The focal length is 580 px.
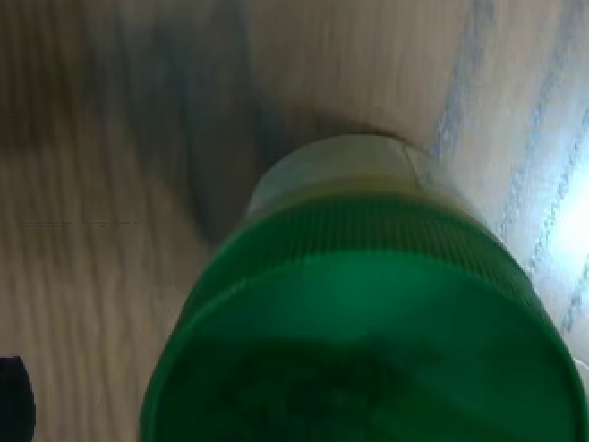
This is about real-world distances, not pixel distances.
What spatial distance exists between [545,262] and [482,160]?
0.036 metres

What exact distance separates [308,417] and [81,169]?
4.33 inches

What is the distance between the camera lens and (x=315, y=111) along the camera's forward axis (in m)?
0.153

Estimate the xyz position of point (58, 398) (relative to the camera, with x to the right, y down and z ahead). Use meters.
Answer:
(-0.071, 0.054, 0.188)

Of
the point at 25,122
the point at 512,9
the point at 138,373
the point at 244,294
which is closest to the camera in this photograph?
the point at 244,294

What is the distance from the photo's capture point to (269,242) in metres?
0.083

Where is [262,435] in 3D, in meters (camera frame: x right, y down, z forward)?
(-0.004, 0.030, 0.083)

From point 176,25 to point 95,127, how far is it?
0.035 metres

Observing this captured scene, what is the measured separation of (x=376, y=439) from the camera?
0.082 metres

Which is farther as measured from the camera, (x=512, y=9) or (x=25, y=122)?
(x=25, y=122)

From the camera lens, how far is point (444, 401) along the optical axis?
7.9cm

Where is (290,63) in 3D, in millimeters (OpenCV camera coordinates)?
(-1, -41, 150)

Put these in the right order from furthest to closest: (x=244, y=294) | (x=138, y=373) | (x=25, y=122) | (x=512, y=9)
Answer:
(x=138, y=373), (x=25, y=122), (x=512, y=9), (x=244, y=294)

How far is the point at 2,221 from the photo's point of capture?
0.171m

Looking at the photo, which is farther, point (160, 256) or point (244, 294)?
point (160, 256)

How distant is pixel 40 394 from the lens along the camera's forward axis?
0.618 ft

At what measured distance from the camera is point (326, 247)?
2.96 inches

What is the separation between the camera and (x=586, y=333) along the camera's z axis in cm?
16.5

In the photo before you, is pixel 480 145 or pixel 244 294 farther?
pixel 480 145

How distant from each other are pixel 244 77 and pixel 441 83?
5.1 cm

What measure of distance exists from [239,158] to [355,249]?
0.297 ft

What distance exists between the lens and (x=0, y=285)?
178mm

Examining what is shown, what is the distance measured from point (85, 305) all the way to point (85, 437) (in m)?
0.046
